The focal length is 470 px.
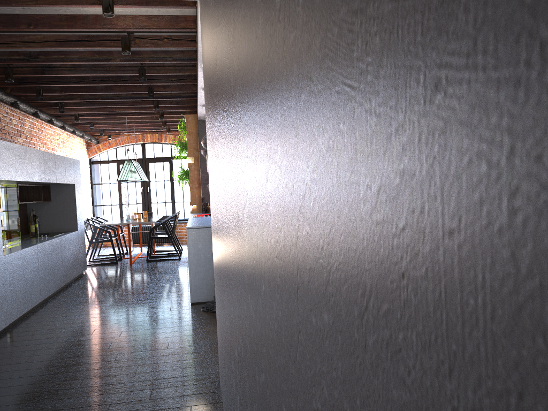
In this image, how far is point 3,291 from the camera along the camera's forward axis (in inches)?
174

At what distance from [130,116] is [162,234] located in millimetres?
2235

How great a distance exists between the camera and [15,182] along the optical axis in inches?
209

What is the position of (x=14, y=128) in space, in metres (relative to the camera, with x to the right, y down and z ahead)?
(-3.72, -1.14, 6.80)

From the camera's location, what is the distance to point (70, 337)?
13.6 ft

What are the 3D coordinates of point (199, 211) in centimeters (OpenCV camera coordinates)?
(-128, 4, 819)

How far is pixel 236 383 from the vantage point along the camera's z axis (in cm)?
126

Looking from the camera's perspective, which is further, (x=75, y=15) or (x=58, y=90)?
(x=58, y=90)

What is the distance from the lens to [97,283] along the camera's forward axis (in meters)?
6.60

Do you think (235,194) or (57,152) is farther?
(57,152)

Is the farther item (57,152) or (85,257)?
(57,152)

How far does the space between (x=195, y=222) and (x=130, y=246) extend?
9.91ft

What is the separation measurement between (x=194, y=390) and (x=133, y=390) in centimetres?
39

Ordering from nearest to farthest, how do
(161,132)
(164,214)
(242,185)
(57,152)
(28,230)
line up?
(242,185) < (28,230) < (57,152) < (161,132) < (164,214)

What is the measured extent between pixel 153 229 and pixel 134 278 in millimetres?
2095

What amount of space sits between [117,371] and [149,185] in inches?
332

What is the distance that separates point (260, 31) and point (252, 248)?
31 cm

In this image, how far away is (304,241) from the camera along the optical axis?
0.34 meters

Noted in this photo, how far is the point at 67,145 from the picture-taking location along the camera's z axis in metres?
9.62

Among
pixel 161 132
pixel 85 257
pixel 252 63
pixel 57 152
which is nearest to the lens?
pixel 252 63

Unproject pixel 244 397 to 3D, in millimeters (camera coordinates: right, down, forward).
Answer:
(-62, 400, 1006)

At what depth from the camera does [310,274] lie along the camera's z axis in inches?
13.0

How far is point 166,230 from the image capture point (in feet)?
27.8
